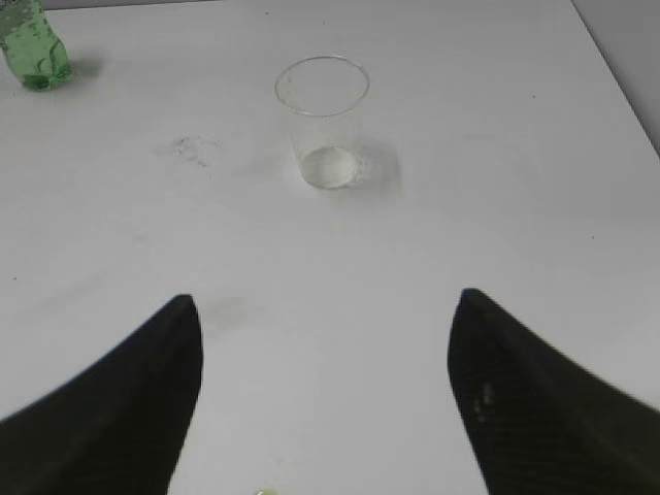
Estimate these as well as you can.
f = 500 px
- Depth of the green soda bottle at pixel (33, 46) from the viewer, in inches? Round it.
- 21 in
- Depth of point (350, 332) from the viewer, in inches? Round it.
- 14 in
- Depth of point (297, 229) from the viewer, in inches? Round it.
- 16 in
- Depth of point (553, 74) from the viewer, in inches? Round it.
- 20 in
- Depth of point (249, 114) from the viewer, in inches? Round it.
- 20 in
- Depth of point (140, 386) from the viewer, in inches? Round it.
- 3 in
